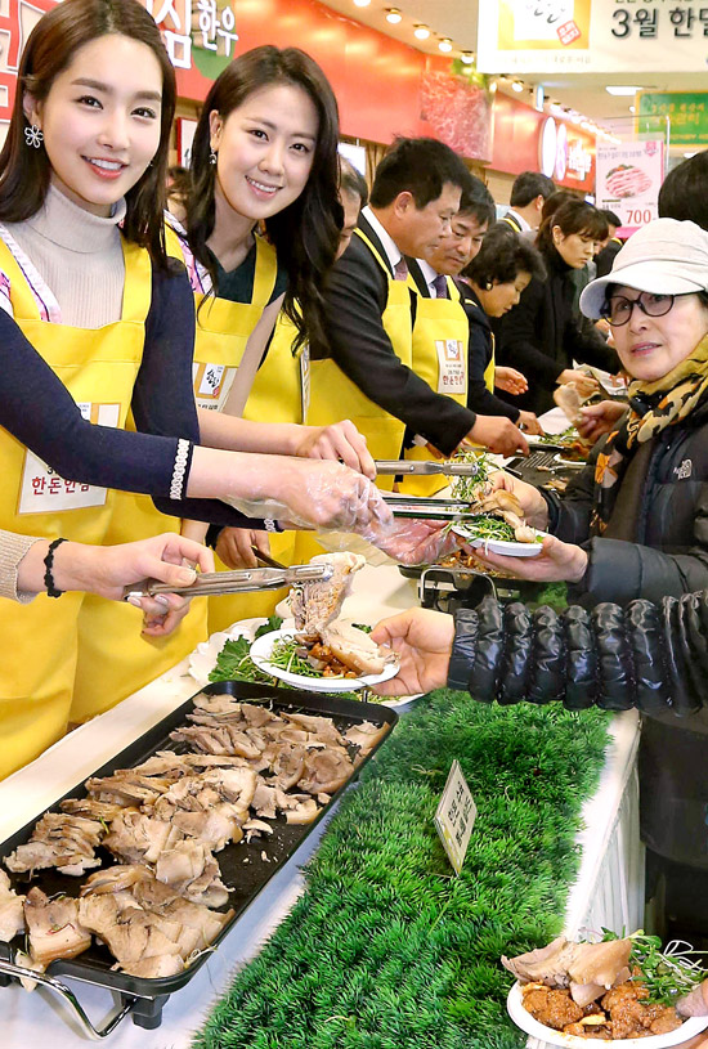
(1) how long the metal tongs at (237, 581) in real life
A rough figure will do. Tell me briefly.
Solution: At full length, the metal tongs at (237, 581) measures close to 0.2m.
